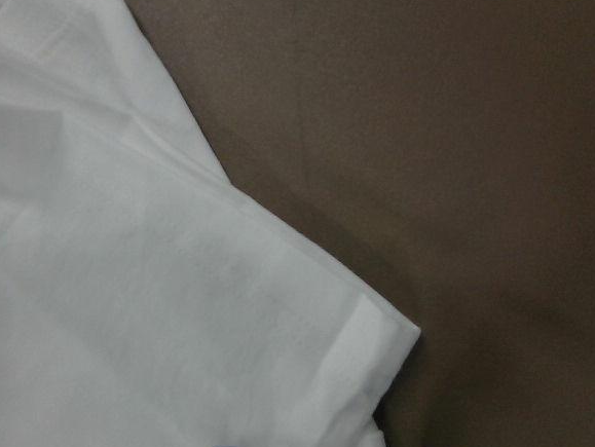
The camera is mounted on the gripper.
Determine the distance from the spot at [179, 157] to the spot at [482, 31]. Answer in metres. Round it. Approximately 0.11 m.
Could you check if the spot at [140, 72] is closer to the camera than 0.4 m? Write 1 for yes and 0 for no. 1
How far apart are the spot at [423, 300] and the spot at [570, 109] in real space, point to point (metres)? Round it. Looks like 0.08 m.
Tell me the distance between the spot at [31, 222] and the spot at [140, 72]. Answer in metres. Round it. Estimated: 0.06 m.
What depth does the camera see the spot at [581, 133] at (metres)? Round it. Estimated at 0.15 m.
For this image, determine the depth of the spot at [423, 300]. Answer in metres. Round it. The camera is 0.15 m from the spot at [423, 300].
What's the camera's distance to the spot at [570, 109] (metres)? Round it. Close to 0.15 m.
